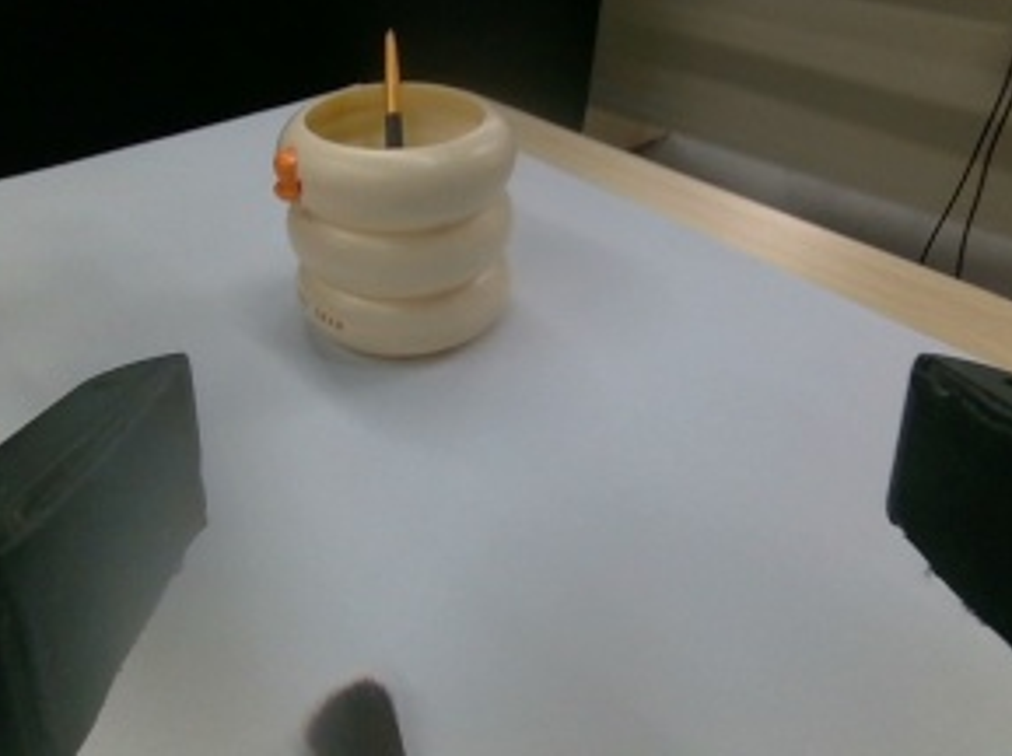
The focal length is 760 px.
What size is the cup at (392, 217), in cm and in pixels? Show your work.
True size ≈ 12.6 cm
Edge pixels: (386, 356), (399, 83)
Size in the image = √((399 − 386)² + (356 − 83)²) = 273 px
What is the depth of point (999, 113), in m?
1.21
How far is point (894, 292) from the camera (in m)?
0.43
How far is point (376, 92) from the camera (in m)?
0.35
